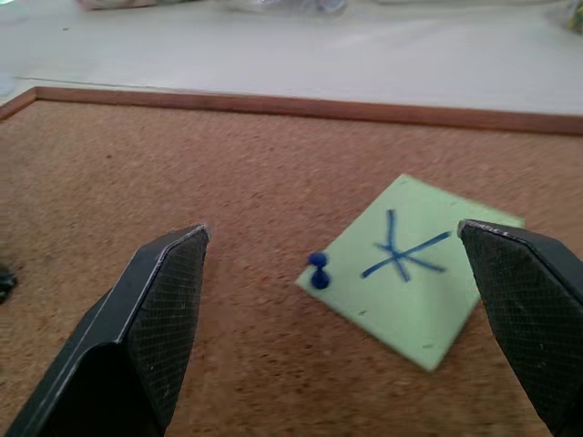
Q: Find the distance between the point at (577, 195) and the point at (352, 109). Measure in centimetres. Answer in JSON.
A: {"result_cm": 11.8}
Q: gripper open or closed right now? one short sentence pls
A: The gripper is open.
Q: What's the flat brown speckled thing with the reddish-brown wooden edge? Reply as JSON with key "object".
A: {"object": "cork board"}
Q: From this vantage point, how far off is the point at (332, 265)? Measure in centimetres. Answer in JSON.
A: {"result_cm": 13.2}
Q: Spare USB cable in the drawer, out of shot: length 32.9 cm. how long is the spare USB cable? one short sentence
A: The spare USB cable is 32.9 cm long.
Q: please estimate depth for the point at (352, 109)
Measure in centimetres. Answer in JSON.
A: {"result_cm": 21.1}
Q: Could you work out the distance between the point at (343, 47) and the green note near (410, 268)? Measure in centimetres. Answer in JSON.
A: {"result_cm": 24.8}
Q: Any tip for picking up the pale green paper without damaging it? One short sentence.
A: Pull out the blue push pin first, then lift the paper gently by an edge so it doesn't tear or crease.
